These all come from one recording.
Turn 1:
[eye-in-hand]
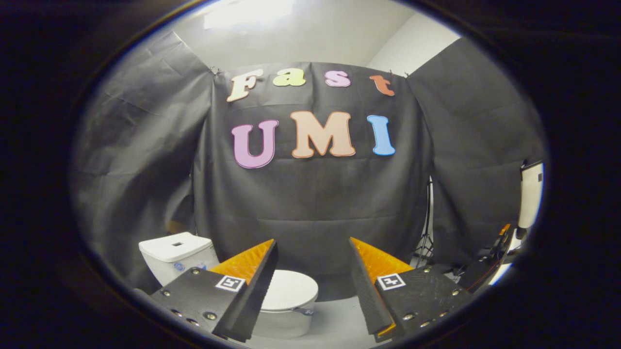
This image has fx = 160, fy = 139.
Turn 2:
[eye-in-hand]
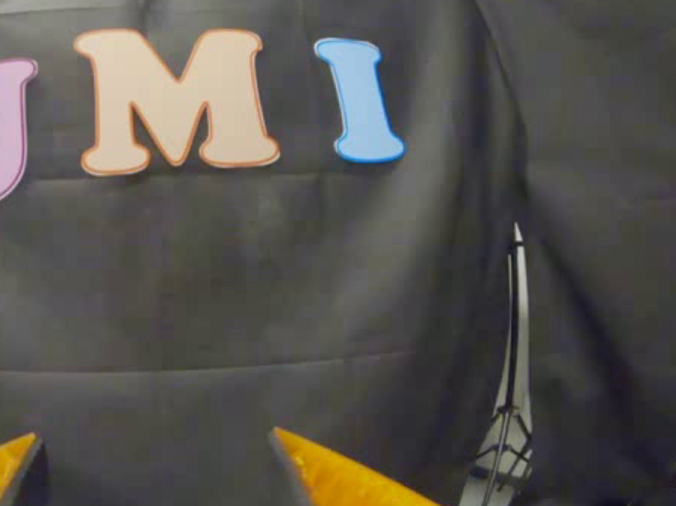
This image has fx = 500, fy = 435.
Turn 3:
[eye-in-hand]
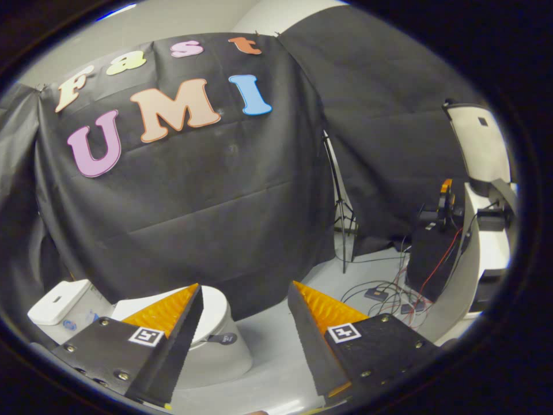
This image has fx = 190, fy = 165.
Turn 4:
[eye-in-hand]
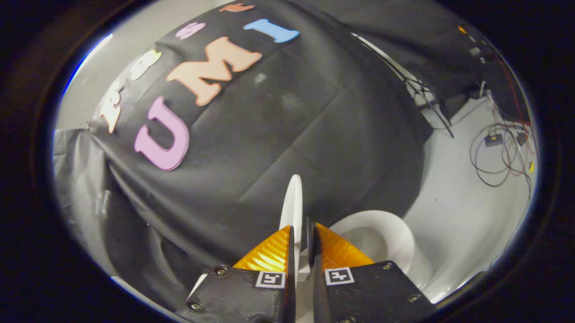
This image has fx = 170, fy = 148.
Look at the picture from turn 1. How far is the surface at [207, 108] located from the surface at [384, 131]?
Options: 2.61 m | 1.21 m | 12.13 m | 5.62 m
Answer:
1.21 m
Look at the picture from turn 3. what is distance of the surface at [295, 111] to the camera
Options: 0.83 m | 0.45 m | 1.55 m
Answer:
0.83 m
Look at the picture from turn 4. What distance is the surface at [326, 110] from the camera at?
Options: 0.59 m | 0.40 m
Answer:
0.59 m
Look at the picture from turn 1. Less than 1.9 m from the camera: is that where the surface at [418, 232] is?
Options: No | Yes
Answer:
Yes
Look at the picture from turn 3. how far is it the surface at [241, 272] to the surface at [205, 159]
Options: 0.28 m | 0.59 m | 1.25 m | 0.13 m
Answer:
0.59 m
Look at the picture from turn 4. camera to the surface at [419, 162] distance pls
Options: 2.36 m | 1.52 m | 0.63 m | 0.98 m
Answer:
0.63 m
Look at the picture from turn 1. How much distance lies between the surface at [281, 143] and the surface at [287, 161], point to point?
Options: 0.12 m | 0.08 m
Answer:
0.12 m
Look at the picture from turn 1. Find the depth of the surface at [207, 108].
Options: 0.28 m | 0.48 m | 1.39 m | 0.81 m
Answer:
0.81 m
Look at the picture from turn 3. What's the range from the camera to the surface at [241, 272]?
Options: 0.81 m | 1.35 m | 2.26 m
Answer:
0.81 m
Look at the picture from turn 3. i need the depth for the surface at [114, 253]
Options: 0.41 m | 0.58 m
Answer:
0.58 m
